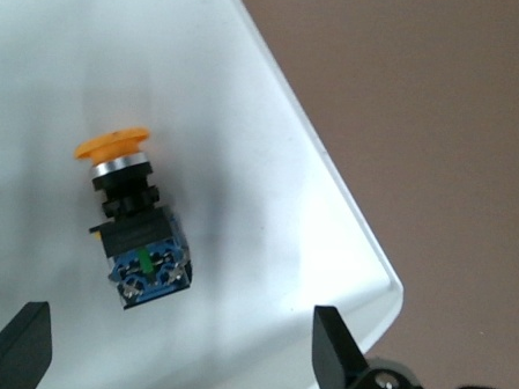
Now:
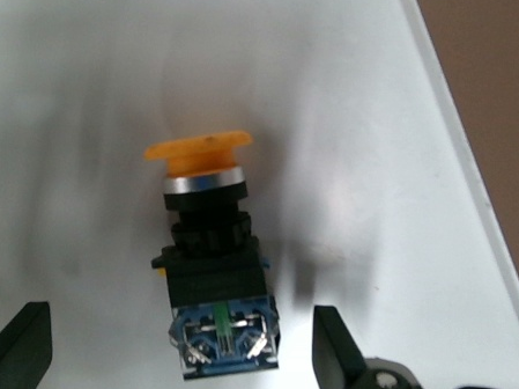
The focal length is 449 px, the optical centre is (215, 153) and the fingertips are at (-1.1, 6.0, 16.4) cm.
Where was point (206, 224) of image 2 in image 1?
[122, 193]
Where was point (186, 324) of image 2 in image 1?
[120, 269]
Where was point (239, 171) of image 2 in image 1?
[143, 155]
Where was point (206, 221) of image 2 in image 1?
[123, 192]
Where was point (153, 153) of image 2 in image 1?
[78, 151]
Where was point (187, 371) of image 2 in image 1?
[126, 303]
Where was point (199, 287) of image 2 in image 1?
[124, 239]
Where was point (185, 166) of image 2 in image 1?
[102, 155]
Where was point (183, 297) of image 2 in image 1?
[114, 248]
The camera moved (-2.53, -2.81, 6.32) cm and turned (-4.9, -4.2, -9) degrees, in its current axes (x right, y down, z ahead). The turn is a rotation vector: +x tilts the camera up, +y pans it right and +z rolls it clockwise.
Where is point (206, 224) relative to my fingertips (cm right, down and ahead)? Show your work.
Same point in image 1: (122, 193)
Lens distortion: small
Without the rotation = (122, 193) rotated by (4.9, 4.2, 9) degrees = (154, 142)
Parallax in y = 142 - 224 = -82 px
Pixels from centre = 142 - 153 = -11 px
Depth = (focal length · move down - pixels from centre · move ahead) / parallax = (449 · (-2.81) - (-11) · 6.32) / (-82) = (-1261.69 - (-69.52)) / (-82) = -1192.17 / (-82) = 14.5 cm
Right of the camera = (x - centre x) · depth / focal length = (206 - 215) · 14.5 / 449 = -0.3 cm
Down from the camera = (y - centre y) · depth / focal length = (224 - 153) · 14.5 / 449 = 2.3 cm
From the fingertips = (right, down, depth) - fingertips = (-0.3, 2.3, 14.5) - (-1.1, 6.0, 16.4) = (0.8, -3.7, -1.9) cm
Between the fingers? no
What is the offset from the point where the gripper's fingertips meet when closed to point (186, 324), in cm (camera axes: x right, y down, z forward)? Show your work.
Same point in image 1: (120, 269)
Lens distortion: small
Without the rotation = (120, 269) rotated by (4.9, 4.2, 9) degrees = (142, 215)
Parallax in y = 215 - 324 = -109 px
Pixels from centre = 215 - 153 = 62 px
Depth = (focal length · move down - pixels from centre · move ahead) / parallax = (449 · (-2.81) - 62 · 6.32) / (-109) = (-1261.69 - 391.84) / (-109) = -1653.53 / (-109) = 15.2 cm
Right of the camera = (x - centre x) · depth / focal length = (186 - 215) · 15.2 / 449 = -1.0 cm
Down from the camera = (y - centre y) · depth / focal length = (324 - 153) · 15.2 / 449 = 5.8 cm
From the fingertips = (right, down, depth) - fingertips = (-1.0, 5.8, 15.2) - (-1.1, 6.0, 16.4) = (0.1, -0.2, -1.2) cm
Between the fingers? yes
